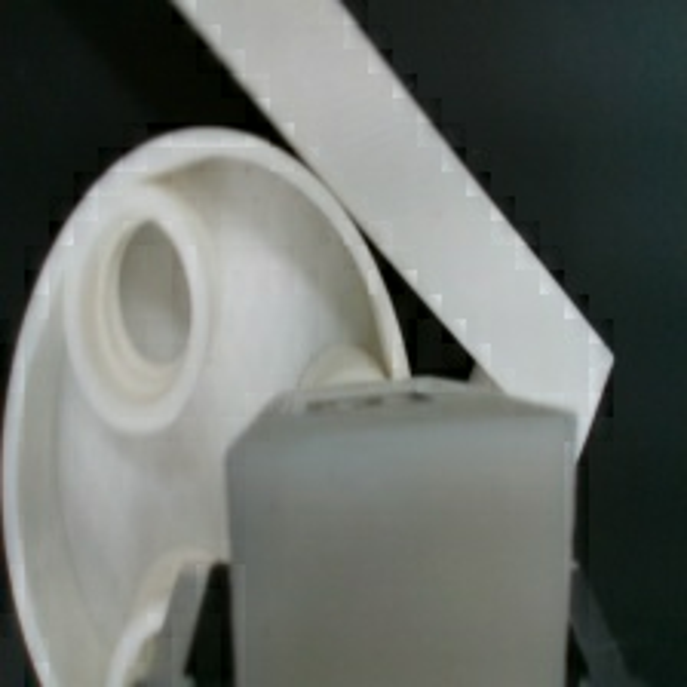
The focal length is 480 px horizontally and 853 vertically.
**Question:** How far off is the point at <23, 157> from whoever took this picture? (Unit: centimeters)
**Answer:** about 13.2 cm

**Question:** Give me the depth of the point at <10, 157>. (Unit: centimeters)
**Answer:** about 13.2 cm

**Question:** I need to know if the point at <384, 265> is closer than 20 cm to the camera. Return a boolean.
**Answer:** true

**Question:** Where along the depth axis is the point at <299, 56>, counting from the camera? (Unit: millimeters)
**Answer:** about 109 mm

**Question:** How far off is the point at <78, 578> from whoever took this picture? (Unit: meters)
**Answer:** about 0.135 m

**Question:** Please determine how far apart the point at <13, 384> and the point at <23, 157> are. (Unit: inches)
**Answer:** about 1.6 in

